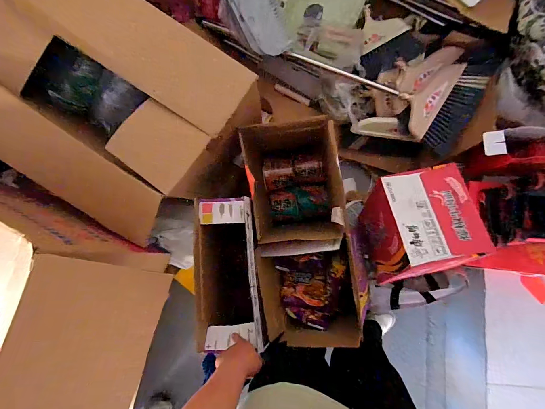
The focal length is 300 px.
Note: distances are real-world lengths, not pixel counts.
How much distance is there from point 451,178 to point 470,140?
0.624 feet

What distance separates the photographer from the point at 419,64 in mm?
963

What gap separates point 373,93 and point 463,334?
36.00 inches

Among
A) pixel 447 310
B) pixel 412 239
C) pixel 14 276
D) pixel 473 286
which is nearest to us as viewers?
pixel 14 276

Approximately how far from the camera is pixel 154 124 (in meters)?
0.688

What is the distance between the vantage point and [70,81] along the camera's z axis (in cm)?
73.4

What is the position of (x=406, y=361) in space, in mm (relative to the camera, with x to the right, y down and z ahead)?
(537, 630, 1186)

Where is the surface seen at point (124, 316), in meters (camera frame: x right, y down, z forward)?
(-0.377, 0.284, 0.753)

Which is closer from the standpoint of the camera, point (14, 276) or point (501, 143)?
point (14, 276)

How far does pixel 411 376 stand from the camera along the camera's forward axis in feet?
3.827

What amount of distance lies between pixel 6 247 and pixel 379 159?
1.087 m

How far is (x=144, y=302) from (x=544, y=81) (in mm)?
1192

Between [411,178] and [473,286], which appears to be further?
[473,286]

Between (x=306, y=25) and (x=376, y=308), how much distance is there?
1.039 metres

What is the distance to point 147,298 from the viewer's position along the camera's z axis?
0.804 metres

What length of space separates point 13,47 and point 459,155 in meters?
1.228

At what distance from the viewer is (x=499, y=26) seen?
783mm

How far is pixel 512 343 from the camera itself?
942 millimetres

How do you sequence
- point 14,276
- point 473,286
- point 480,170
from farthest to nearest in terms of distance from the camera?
point 473,286
point 480,170
point 14,276

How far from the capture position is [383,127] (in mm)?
1036

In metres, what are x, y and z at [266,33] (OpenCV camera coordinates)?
(-0.020, -0.534, 0.923)

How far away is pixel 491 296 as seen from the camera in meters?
0.951

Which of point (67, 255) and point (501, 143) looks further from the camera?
point (501, 143)
